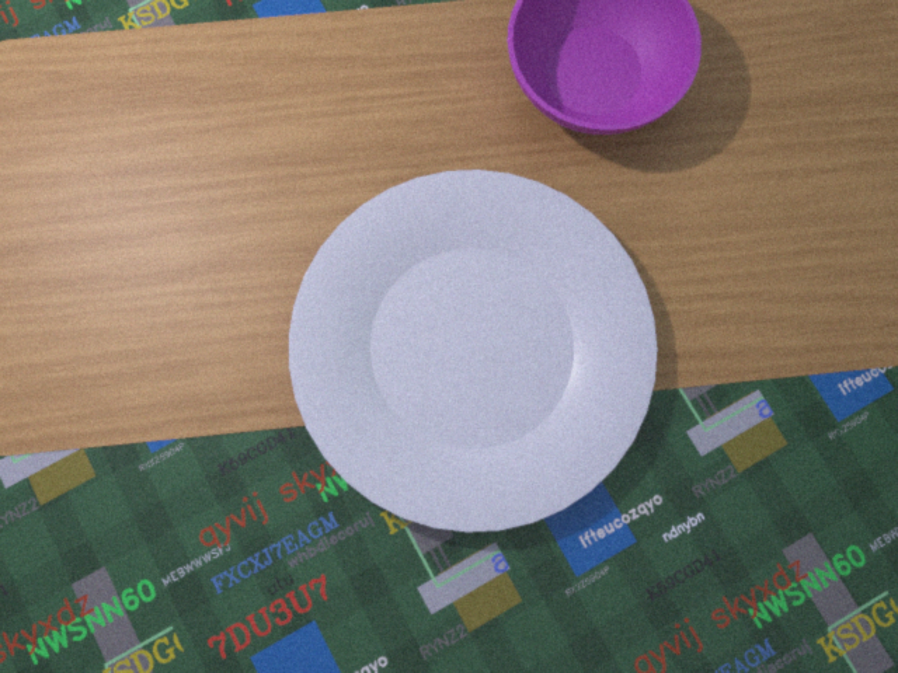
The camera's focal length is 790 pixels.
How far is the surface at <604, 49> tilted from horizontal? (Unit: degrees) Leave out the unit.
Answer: 0
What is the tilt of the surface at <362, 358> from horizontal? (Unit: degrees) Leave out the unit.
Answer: 22
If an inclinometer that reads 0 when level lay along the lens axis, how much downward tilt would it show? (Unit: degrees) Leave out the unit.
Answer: 79
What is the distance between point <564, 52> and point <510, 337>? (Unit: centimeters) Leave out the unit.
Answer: 17.1
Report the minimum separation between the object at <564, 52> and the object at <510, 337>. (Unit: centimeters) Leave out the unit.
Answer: 3.2
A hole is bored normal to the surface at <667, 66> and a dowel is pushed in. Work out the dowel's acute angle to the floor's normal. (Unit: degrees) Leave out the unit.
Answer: 50
